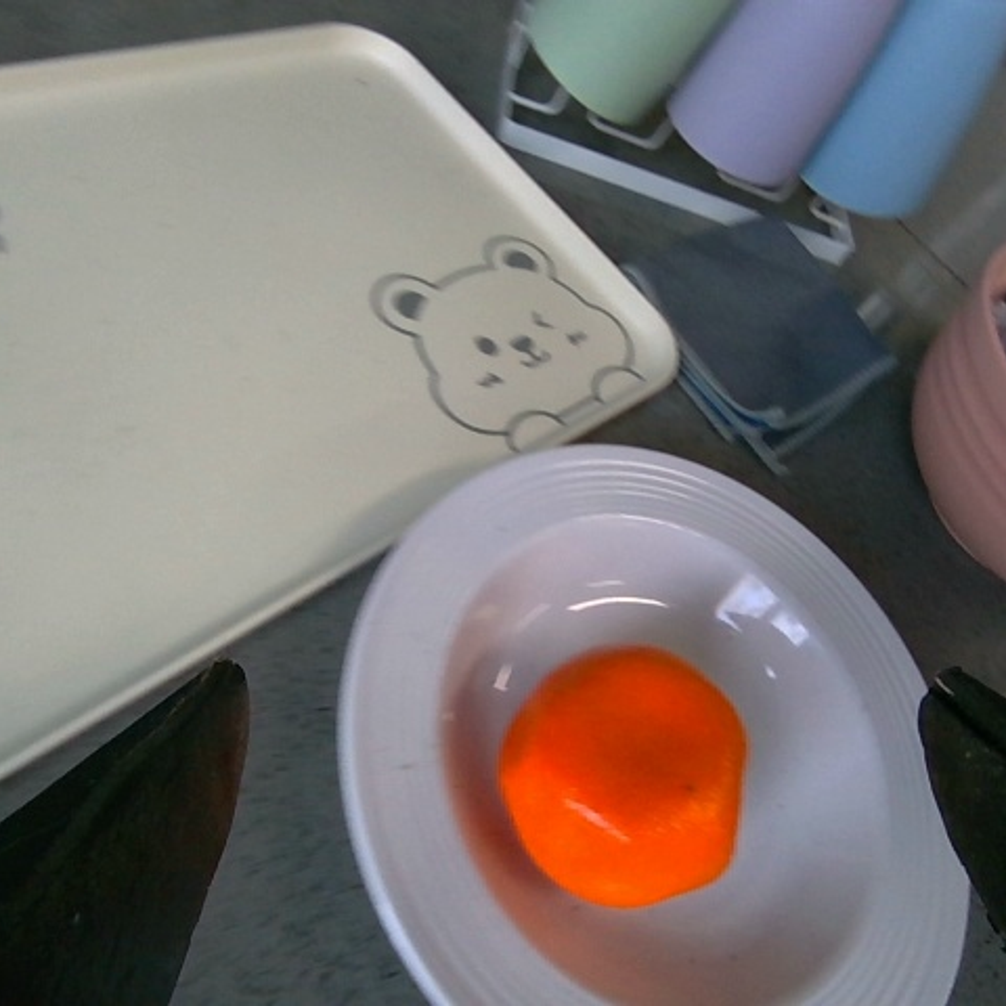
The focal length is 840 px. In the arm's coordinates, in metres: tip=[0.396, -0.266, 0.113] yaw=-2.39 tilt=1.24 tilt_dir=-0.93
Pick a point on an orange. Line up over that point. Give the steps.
Orange: pixel (621, 759)
Spot straight below the gripper: (326, 977)
Error right in the image ≈ 0.065 m
Error up in the image ≈ 0.049 m
Image right, in the arm's axes = (cos(yaw), sin(yaw)) = (cos(-2.39), sin(-2.39)) = (-0.731, -0.683)
Image up, in the arm's axes = (-sin(yaw), cos(yaw)) = (0.683, -0.731)
Move = error right × image right + error up × image up = 0.065 × (-0.731, -0.683) + 0.049 × (0.683, -0.731) = (-0.014, -0.080) m
Goal = tip + move = (0.396, -0.266) + (-0.014, -0.080) = (0.382, -0.346) m
Length of the move = √((-0.014)² + (-0.080)²) = 0.081 m
Lined up before moving (within 0.02 m)? 0.081 ≥ 0.02, so no
